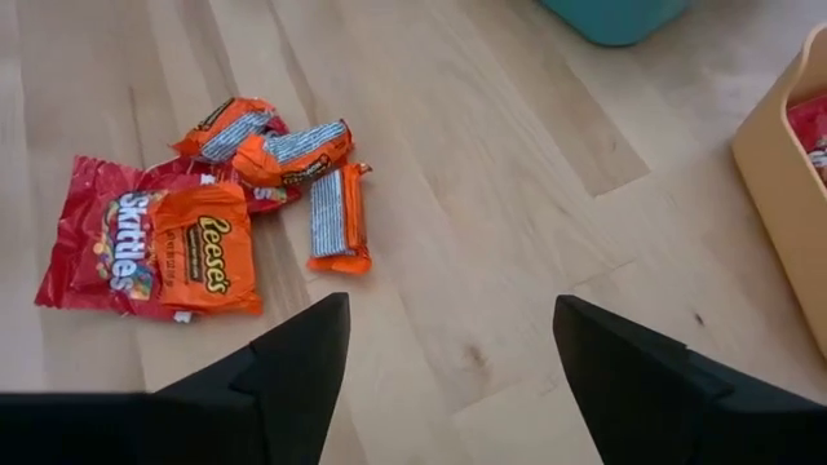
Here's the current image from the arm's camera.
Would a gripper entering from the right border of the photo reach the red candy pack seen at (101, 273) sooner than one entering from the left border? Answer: no
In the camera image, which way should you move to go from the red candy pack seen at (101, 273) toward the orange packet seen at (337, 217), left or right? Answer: right
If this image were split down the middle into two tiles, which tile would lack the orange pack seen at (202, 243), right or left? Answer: right
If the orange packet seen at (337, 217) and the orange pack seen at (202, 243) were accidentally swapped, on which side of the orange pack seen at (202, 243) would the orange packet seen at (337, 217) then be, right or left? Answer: left
